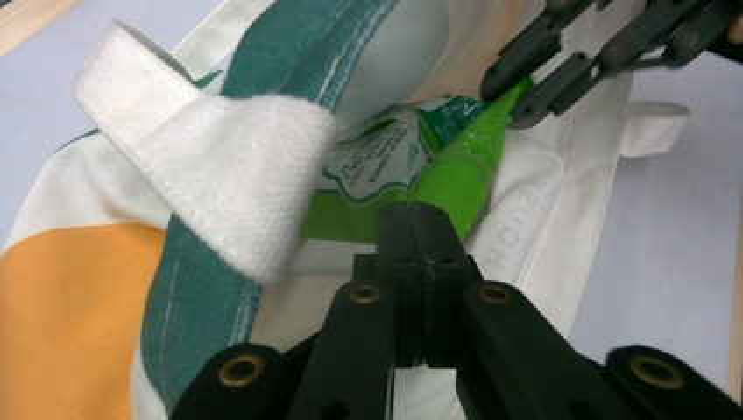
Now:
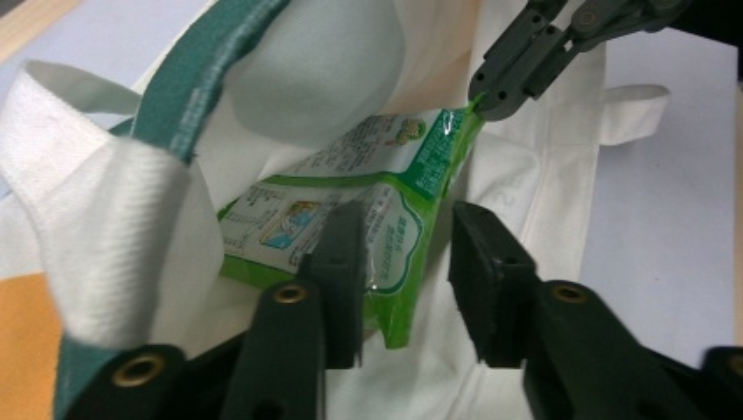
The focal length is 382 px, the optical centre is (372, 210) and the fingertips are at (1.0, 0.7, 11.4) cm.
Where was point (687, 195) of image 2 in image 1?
[696, 209]
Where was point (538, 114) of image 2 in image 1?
[562, 121]
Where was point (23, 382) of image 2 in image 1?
[65, 325]
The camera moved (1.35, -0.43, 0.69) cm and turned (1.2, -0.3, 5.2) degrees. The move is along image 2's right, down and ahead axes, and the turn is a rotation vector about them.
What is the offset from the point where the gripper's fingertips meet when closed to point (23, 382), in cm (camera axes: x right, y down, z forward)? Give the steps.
Match in image 1: (65, 325)
Lens distortion: small
With the camera's turn undone = (65, 325) rotated by (-1.2, 0.3, -5.2) degrees = (78, 361)
Disparity in x = 78 - 23 = 55 px
Pixels from centre = 78 - 372 = -294 px
Depth = (focal length * move right - pixels from centre * move ahead) / disparity = (382 * 1.35 - (-294) * 0.69) / 55 = (515.7 - (-202.86)) / 55 = 718.56 / 55 = 13.1 cm
Right of the camera ~ -12.1 cm
Down from the camera ~ 6.0 cm
From the fingertips = (right, down, depth) - fingertips = (-12.1, 6.0, 13.1) - (1.0, 0.7, 11.4) = (-13.1, 5.3, 1.7) cm
Is that point where the fingertips would close? no
